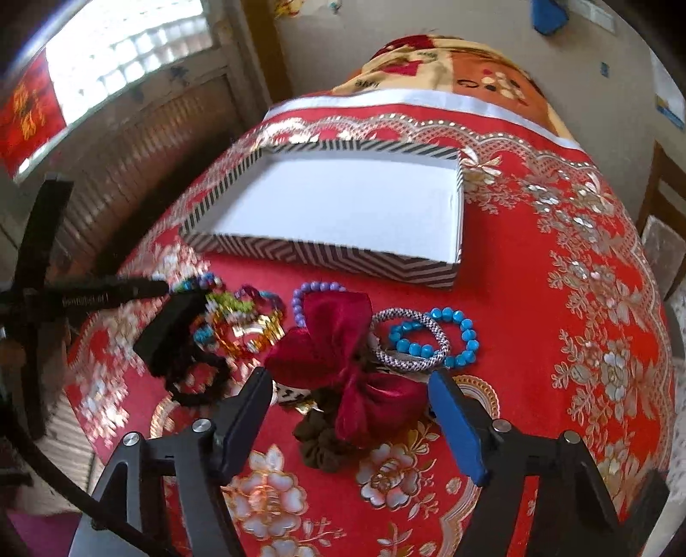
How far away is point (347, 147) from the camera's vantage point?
352 mm

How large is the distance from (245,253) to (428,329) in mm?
205

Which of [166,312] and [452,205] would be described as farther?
[452,205]

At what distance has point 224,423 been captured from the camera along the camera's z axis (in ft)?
0.229

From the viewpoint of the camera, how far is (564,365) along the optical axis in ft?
0.536

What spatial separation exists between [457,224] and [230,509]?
323 millimetres

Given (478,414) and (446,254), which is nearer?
(478,414)

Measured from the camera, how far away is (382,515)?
0.135 m

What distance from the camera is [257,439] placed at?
17.7 centimetres

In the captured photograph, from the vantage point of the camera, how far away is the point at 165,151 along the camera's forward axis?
0.450 meters

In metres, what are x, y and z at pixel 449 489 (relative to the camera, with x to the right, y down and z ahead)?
(0.071, 0.127, 0.137)

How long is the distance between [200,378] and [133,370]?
0.112 m

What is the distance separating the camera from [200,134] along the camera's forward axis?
20.65 inches

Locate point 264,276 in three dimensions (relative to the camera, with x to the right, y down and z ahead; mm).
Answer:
(-83, -29, 263)

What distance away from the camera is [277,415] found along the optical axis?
0.608 ft

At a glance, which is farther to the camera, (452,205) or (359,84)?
(359,84)

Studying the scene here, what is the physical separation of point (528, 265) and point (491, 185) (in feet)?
0.487
